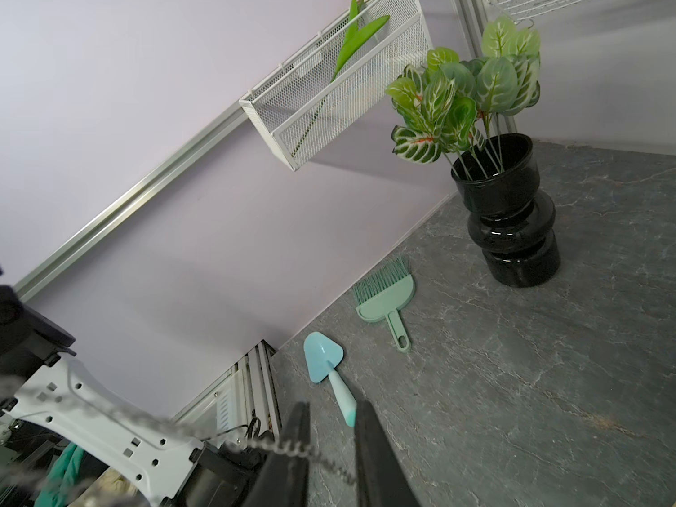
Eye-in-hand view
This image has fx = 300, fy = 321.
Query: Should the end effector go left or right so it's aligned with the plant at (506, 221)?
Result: right
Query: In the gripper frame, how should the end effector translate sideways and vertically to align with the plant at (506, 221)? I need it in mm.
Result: 218 to the right, 51 down
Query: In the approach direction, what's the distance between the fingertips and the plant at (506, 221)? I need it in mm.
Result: 290
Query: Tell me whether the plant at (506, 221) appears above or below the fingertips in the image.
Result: above
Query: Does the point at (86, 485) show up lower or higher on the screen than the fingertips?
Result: lower
